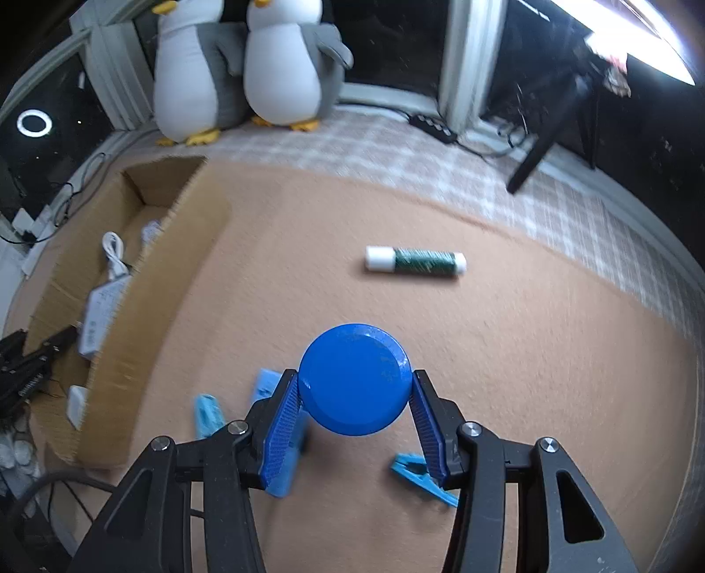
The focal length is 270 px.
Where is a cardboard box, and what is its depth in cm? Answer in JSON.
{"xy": [165, 190], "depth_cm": 21.7}
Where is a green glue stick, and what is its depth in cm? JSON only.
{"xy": [383, 259], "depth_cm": 18.4}
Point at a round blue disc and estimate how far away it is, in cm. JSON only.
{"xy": [353, 373], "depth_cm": 11.2}
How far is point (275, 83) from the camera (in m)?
0.224
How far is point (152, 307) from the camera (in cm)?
15.3
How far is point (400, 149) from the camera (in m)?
0.264
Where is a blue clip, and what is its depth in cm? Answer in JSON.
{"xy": [206, 408], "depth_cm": 14.6}
